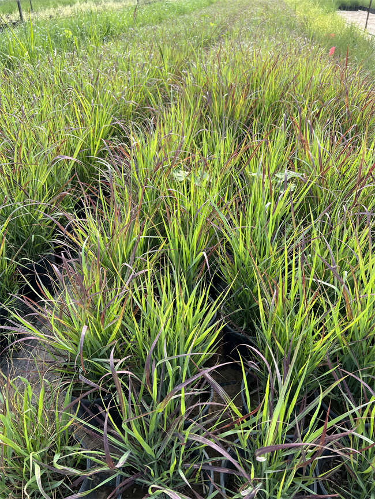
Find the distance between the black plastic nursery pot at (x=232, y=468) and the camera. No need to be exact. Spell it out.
one hundred twenty-one centimetres
